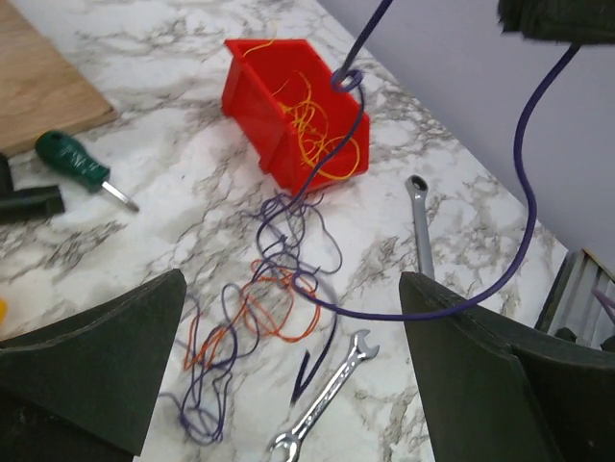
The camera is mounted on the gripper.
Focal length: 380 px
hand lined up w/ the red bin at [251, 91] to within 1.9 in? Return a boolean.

false

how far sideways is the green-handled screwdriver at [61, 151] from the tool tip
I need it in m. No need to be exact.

0.20 to the left

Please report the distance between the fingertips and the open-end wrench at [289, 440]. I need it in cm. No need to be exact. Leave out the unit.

21

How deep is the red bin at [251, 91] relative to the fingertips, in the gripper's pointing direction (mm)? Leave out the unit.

299

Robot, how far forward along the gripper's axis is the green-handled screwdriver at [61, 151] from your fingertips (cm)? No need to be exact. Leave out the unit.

17

